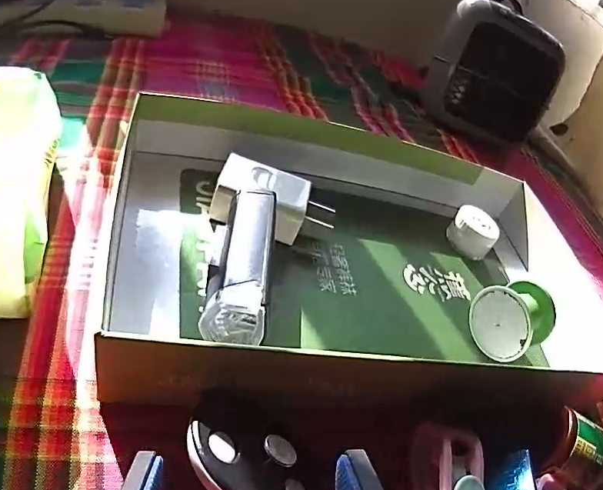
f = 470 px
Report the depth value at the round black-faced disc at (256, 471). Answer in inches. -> 4.4 inches or so.
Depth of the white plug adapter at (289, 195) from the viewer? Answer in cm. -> Looks like 20.8 centimeters.
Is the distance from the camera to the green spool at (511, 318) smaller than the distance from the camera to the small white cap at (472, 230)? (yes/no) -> yes
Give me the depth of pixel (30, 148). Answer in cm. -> That's 16.7 centimeters.
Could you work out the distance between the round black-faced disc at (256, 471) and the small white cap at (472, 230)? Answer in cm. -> 18.8 centimeters or so.
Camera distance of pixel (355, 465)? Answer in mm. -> I'd estimate 101 millimeters.
